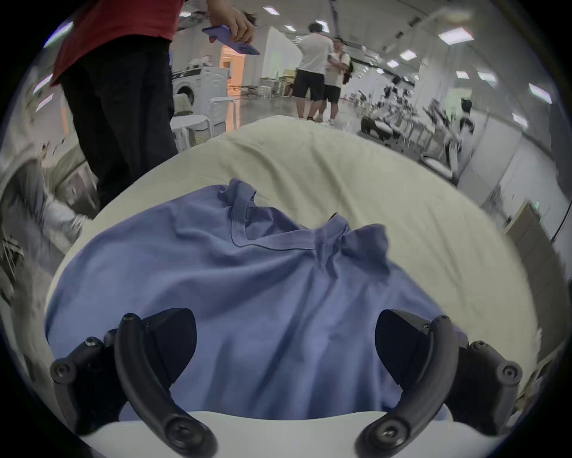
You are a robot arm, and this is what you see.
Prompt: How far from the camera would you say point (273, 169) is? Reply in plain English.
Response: It's about 0.339 m away.

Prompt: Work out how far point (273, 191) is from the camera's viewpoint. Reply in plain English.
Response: I'd say 0.282 m.

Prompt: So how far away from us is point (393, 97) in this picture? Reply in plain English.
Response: Close to 2.215 m.

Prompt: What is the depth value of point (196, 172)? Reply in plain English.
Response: 0.299 m, roughly.

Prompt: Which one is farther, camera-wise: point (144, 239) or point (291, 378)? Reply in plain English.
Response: My answer is point (144, 239).

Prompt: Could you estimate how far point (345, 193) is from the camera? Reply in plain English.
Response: Close to 0.313 m.

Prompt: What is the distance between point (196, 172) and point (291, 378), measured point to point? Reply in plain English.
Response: ~0.359 m

